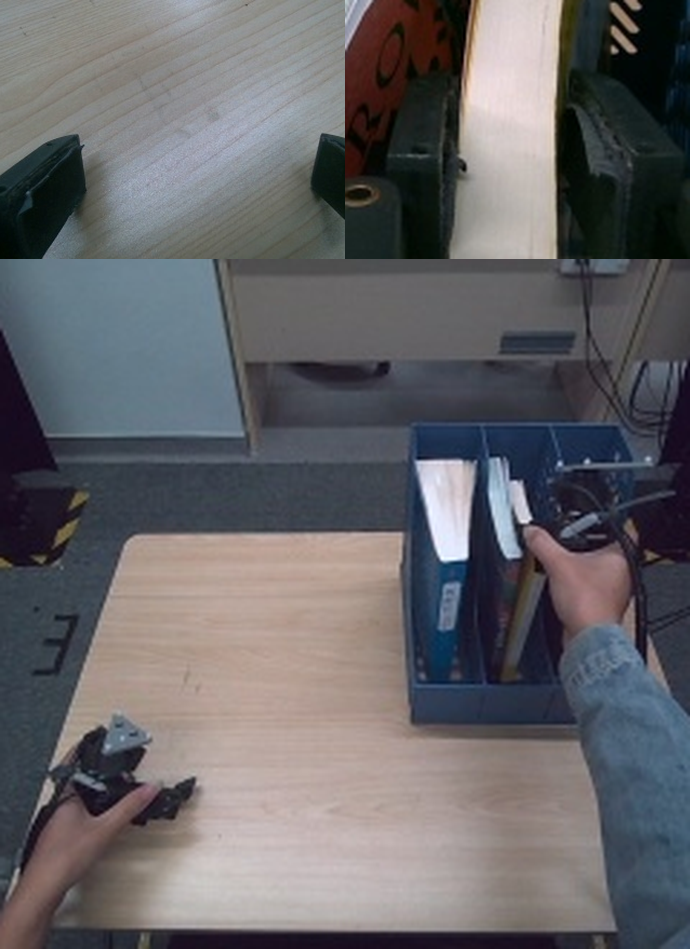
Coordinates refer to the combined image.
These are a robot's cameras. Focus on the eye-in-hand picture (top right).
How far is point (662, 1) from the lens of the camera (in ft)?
0.792

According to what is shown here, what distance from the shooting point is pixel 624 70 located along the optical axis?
0.301 metres

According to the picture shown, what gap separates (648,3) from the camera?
24.5cm

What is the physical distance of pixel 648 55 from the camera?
0.282 meters

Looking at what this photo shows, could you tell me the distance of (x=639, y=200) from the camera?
7.0cm

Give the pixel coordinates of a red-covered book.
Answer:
(408, 32)

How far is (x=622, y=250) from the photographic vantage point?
0.236 feet
